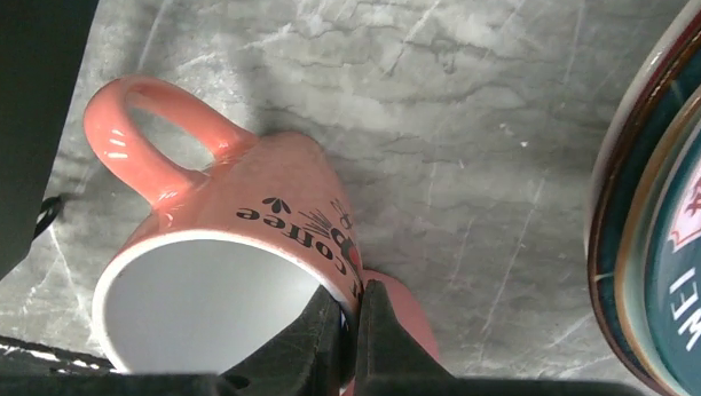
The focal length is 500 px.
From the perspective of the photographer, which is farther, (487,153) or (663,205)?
(487,153)

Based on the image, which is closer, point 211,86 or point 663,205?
point 663,205

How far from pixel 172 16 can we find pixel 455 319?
0.173m

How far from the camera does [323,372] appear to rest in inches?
3.15

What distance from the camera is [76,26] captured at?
0.152 m

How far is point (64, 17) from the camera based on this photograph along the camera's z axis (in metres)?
0.143

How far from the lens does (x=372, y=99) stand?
0.606 ft

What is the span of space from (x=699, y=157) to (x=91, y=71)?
0.202 meters

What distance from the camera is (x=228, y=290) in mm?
165

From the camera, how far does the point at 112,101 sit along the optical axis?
12.2cm

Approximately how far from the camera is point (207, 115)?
14.5cm

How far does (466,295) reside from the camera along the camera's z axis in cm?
22.5

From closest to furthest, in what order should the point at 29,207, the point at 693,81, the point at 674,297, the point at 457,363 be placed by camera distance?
the point at 693,81 → the point at 674,297 → the point at 29,207 → the point at 457,363

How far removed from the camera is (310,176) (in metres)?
0.152

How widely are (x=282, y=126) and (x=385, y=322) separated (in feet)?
0.363

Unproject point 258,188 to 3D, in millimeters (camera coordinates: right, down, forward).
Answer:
(-24, -2, 131)

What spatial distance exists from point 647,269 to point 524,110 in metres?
0.070

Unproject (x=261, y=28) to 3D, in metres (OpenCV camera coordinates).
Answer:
(-0.030, -0.059, 0.177)

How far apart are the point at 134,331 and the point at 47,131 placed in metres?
0.079

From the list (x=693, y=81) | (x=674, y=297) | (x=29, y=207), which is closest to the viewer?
(x=693, y=81)

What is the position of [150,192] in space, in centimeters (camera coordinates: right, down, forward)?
(-4.9, -0.1, 12.5)

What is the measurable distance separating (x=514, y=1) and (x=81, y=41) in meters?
0.139

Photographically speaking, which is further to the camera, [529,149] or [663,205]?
[529,149]
